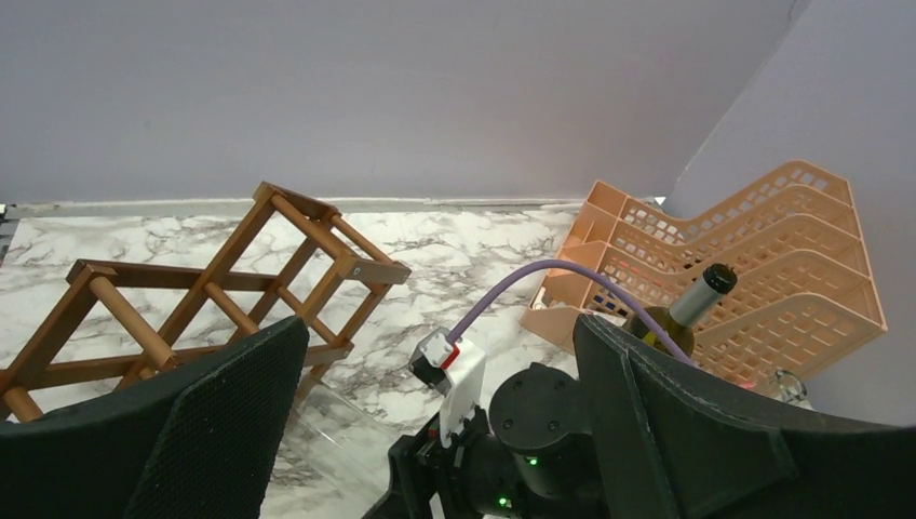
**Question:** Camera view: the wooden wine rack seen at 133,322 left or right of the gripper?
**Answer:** left

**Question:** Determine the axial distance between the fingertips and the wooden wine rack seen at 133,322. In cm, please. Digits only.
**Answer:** 9.8

